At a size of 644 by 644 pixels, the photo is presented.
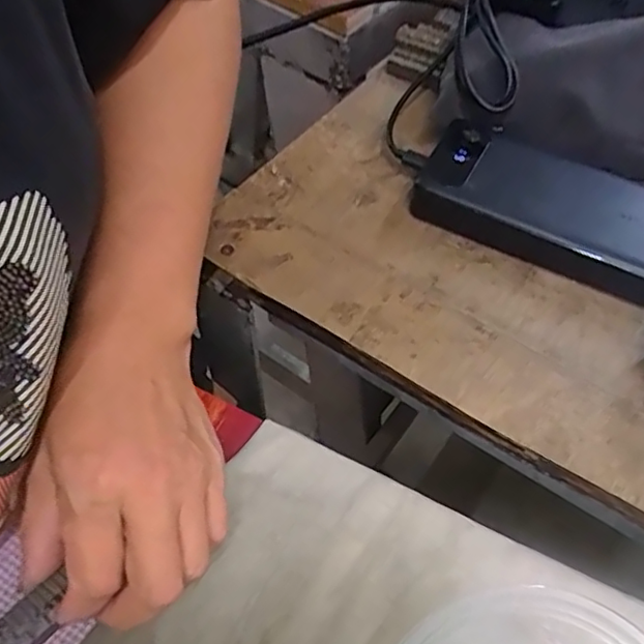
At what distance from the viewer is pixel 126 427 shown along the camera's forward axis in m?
0.24

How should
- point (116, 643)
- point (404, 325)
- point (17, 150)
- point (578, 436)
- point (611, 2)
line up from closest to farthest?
1. point (17, 150)
2. point (116, 643)
3. point (578, 436)
4. point (404, 325)
5. point (611, 2)

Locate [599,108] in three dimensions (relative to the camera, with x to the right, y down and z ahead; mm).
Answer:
(172, -128, 385)

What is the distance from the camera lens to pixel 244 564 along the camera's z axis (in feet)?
0.91

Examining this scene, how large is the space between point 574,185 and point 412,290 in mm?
114

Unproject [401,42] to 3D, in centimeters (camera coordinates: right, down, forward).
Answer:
(6.0, -19.8, 47.6)

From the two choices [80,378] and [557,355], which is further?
[557,355]

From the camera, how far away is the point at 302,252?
36.2 cm

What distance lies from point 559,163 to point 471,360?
14.1cm

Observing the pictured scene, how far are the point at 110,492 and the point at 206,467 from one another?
0.152 feet

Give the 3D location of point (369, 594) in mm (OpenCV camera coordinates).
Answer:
(22, 127, 266)

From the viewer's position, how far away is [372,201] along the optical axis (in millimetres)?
388

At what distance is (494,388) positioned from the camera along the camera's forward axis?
12.14 inches

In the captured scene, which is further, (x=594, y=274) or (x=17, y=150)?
(x=594, y=274)

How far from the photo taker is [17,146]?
0.20 metres

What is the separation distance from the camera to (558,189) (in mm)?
357

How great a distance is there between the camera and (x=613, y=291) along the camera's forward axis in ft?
1.12

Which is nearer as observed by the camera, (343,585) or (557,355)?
(343,585)

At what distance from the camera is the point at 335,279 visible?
0.35m

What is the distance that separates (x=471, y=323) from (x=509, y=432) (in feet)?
0.23

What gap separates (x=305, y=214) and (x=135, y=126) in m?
0.11

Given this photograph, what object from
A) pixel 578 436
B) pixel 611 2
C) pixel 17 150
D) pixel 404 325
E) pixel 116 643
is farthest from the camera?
pixel 611 2

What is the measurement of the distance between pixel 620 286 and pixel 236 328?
0.746ft
